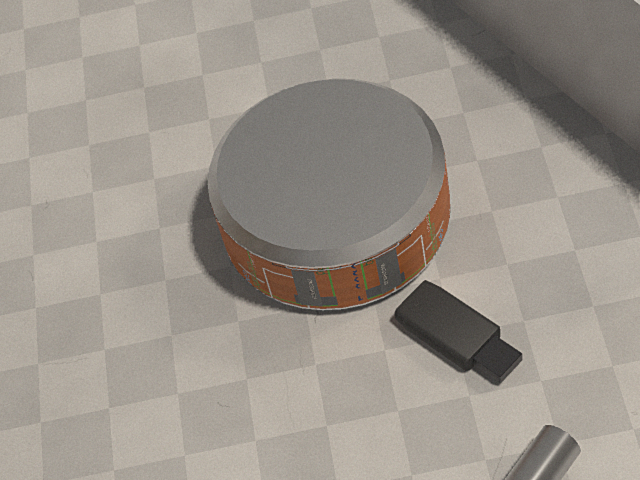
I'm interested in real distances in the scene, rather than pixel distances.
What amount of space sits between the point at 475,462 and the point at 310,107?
143mm

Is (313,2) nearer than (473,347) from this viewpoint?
No

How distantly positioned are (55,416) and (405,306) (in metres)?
0.13

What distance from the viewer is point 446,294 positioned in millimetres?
502

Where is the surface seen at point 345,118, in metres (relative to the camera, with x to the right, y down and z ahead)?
(0.009, -0.044, 0.519)

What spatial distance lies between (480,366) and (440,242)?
0.05m

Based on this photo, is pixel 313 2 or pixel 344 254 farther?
pixel 313 2

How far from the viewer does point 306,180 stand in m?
0.51

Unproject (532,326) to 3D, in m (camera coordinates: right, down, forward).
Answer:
(0.073, 0.030, 0.498)

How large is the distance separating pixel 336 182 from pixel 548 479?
126 millimetres

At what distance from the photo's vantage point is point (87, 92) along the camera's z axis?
594mm

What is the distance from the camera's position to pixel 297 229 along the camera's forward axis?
1.619 feet

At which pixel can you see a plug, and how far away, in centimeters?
[457,331], 49.2 centimeters

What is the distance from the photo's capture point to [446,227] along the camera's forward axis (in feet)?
1.71

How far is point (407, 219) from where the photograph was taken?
0.49 meters

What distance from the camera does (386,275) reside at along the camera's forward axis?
50.0cm

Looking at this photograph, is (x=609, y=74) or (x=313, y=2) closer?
(x=609, y=74)

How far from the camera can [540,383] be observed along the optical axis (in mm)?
485
